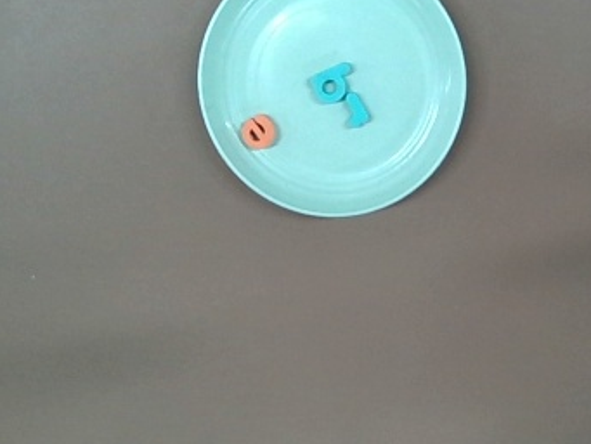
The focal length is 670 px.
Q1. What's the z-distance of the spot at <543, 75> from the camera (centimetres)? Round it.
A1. Close to 50 centimetres.

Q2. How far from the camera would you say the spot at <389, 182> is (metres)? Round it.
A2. Its depth is about 0.52 metres.

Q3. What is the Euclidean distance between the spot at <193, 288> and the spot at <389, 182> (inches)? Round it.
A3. About 8 inches, straight-line.

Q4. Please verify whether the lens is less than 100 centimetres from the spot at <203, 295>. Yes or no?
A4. Yes.

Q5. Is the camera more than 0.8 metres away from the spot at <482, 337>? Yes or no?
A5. No.

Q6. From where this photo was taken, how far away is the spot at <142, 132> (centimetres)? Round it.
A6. Depth: 55 centimetres.

